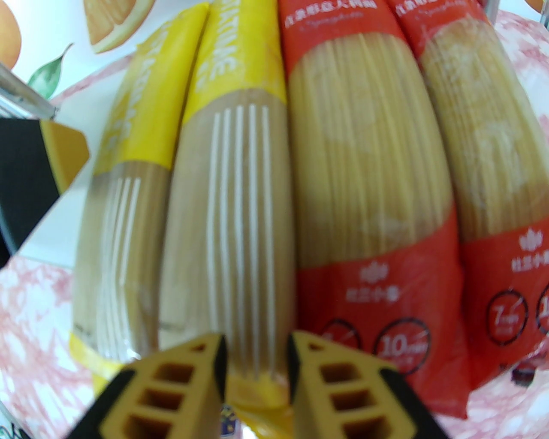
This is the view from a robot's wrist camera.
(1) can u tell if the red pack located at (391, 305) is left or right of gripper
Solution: right
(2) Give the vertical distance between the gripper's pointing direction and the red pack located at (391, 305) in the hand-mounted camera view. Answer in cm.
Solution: up by 2.2
